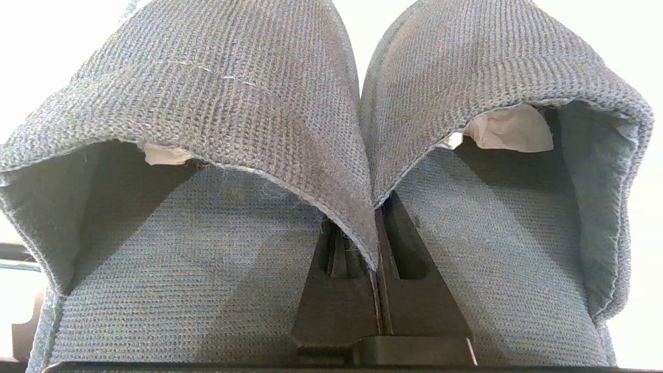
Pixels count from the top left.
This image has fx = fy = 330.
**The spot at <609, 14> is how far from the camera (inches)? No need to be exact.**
approx. 19 in

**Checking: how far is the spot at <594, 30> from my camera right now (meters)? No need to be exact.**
approx. 0.48 m

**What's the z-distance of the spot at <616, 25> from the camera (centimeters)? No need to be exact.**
approx. 48 cm

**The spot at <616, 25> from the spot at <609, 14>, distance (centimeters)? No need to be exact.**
approx. 2 cm

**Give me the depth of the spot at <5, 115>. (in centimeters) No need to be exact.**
approx. 48 cm

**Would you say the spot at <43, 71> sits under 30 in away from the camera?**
yes

